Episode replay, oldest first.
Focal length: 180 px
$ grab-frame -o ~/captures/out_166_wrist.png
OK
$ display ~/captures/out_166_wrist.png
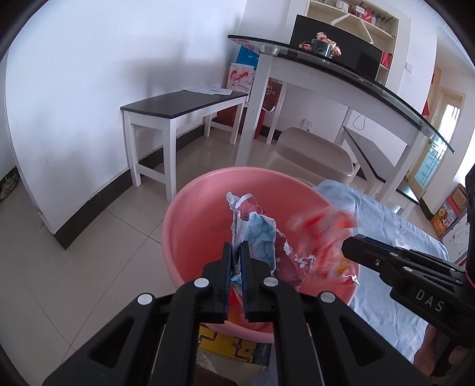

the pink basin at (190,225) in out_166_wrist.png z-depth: 9.1 inches
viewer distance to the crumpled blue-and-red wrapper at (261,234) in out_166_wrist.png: 5.4 inches
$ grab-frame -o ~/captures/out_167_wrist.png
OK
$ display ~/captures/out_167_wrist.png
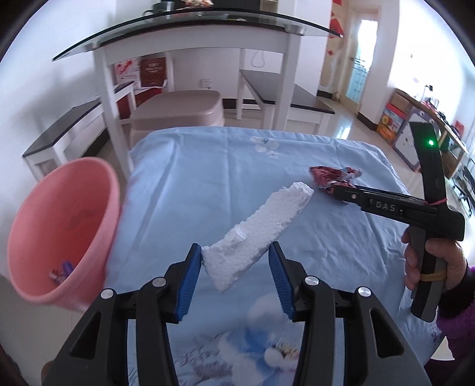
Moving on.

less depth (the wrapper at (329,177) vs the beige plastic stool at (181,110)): the wrapper
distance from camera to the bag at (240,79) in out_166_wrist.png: 53.8 inches
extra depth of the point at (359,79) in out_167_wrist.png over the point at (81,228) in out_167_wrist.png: 67.4 inches
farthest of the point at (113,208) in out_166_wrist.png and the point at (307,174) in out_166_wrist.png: the point at (113,208) in out_166_wrist.png
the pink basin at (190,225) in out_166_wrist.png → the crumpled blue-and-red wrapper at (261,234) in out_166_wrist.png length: 4.9 inches
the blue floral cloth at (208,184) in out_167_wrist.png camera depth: 9.3 inches
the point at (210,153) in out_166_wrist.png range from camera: 54.0 inches
